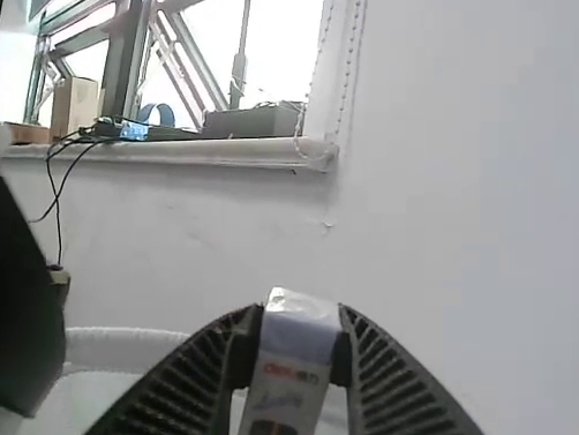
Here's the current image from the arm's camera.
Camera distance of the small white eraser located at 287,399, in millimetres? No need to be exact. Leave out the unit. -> 119
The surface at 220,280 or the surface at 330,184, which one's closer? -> surface at 330,184
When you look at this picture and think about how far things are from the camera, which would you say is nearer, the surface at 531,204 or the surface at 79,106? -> surface at 531,204
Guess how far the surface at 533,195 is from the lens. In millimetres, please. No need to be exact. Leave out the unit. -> 370
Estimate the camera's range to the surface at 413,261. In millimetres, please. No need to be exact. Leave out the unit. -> 445
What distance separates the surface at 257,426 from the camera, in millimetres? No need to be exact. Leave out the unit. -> 121
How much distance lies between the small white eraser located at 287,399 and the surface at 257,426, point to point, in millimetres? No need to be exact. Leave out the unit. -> 10
